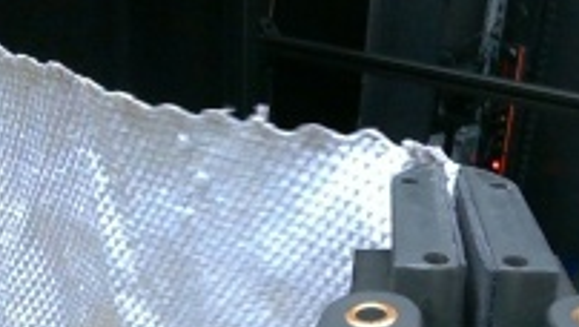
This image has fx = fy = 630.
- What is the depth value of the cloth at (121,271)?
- Around 17.7 cm.
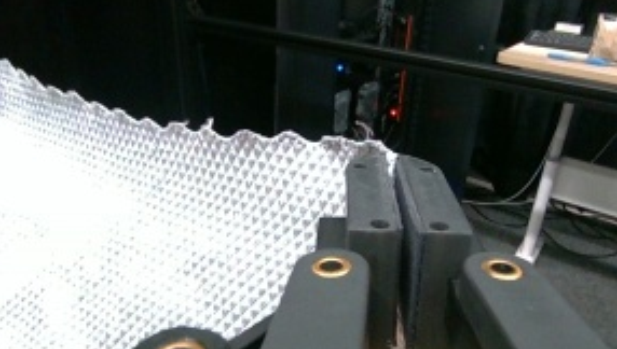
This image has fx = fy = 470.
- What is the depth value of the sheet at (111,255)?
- Around 19.6 cm.
